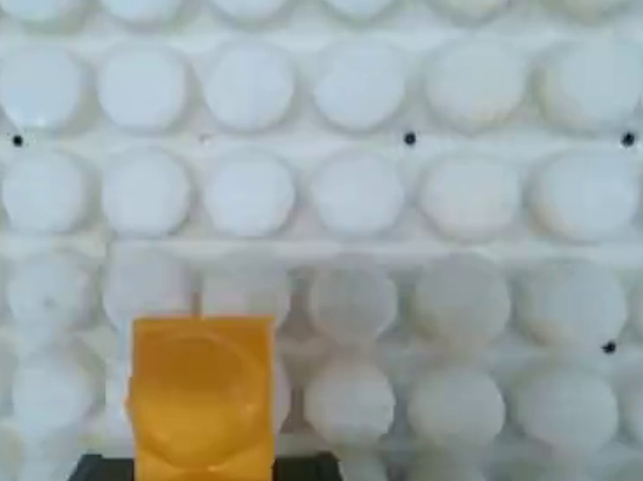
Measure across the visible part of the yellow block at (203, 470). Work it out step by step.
Actual size ≈ 2.5 cm
Edge pixels: (135, 472), (269, 470)
Apparent size = √((269 - 135)² + (472 - 470)²) = 134 px
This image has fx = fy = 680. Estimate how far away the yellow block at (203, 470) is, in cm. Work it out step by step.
Depth = focal length · actual size / apparent size = 680 · 2.5 / 134 = 12.7 cm
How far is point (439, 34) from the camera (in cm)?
19.3
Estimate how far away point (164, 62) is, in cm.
19.8
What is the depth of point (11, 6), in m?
0.20
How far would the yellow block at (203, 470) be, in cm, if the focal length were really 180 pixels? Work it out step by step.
Depth = focal length · actual size / apparent size = 180 · 2.5 / 134 = 3.4 cm
